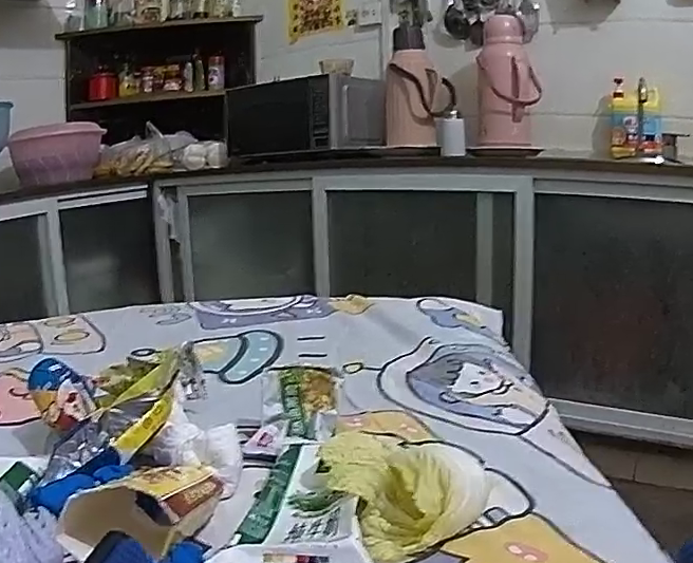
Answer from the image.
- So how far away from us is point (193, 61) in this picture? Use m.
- 2.64 m
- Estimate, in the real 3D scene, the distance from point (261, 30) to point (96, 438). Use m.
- 2.42 m
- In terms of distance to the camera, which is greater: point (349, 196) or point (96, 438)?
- Point (349, 196)
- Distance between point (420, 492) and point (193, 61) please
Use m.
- 2.63 m
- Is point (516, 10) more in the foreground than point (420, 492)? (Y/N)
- N
